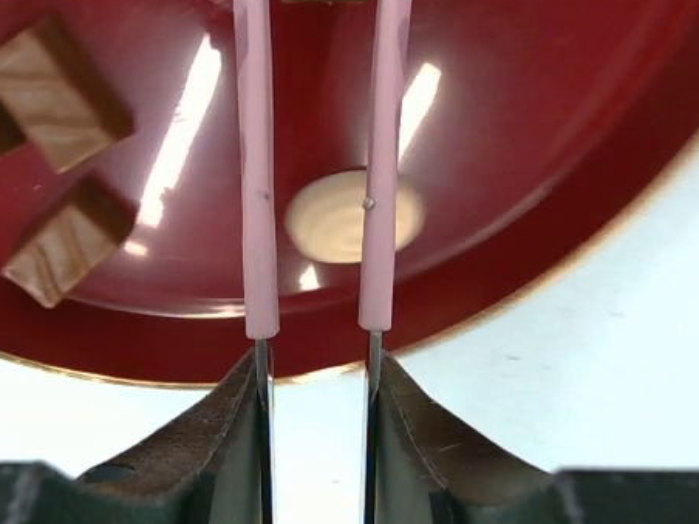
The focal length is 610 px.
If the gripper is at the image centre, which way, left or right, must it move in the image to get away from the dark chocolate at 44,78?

right

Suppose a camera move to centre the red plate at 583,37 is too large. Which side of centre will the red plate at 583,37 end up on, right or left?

left

